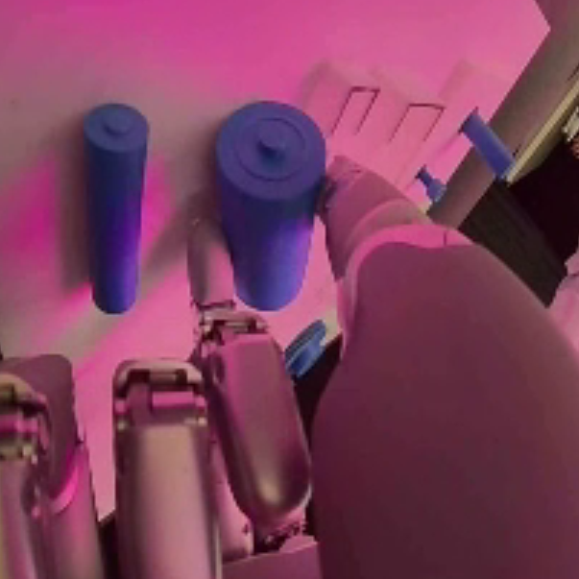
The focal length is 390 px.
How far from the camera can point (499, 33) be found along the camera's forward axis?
0.196 m

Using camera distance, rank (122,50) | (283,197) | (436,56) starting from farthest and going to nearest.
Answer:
1. (436,56)
2. (283,197)
3. (122,50)

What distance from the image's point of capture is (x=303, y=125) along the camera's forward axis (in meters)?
0.114

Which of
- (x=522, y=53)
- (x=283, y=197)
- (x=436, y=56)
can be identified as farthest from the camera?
(x=522, y=53)

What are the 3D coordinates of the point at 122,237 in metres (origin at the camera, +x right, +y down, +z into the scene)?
(-0.041, -0.010, 0.090)

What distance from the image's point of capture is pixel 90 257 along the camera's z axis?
0.312 ft

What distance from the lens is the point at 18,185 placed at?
74mm

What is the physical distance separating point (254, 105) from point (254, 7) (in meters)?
0.026

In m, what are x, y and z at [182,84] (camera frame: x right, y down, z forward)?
(-0.027, -0.042, 0.092)

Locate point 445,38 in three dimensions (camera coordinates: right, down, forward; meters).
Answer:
(0.072, -0.096, 0.162)

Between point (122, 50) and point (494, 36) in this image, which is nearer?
point (122, 50)

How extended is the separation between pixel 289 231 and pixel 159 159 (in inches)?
1.62

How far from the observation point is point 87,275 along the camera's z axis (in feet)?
0.357

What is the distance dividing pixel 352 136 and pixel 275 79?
0.136 feet

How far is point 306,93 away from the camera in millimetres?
128

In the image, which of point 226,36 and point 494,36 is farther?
point 494,36

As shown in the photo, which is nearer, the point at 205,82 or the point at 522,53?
the point at 205,82

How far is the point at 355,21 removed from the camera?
0.118m

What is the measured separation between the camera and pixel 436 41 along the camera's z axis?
15.8 cm

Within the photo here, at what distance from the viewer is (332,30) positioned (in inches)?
4.52

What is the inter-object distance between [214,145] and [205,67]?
2.4 cm

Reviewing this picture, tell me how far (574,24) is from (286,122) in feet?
1.381
